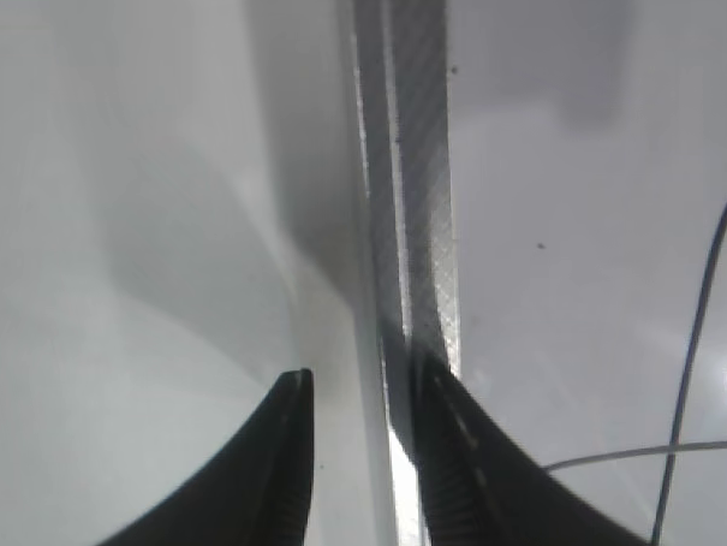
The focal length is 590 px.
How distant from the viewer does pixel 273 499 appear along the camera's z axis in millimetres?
74

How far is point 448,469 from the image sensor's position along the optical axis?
91 mm

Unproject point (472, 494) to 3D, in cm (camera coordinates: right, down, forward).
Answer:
(1.4, 2.9, 7.9)

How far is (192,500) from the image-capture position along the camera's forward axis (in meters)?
0.074

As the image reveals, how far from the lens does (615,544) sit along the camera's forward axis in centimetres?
6.5

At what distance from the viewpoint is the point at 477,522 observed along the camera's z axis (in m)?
0.075

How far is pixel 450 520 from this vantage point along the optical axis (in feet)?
0.297

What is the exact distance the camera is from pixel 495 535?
0.069m

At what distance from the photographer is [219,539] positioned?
66mm

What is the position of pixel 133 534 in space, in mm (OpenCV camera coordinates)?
(-25, 29, 66)

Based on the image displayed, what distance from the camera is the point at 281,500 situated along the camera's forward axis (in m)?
0.075
